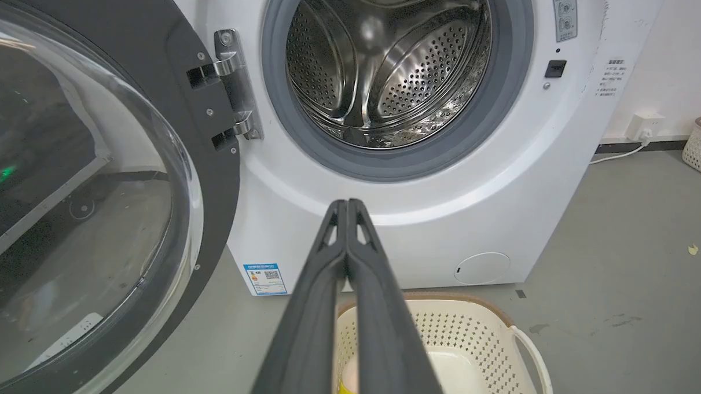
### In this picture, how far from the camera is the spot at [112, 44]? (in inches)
8.7 in

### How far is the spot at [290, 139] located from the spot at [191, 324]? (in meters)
0.496 m

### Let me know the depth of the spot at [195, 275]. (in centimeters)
35.9 cm

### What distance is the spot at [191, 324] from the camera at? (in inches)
24.6 in

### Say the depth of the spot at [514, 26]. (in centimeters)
31.9 cm

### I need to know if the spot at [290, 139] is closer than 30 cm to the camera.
no

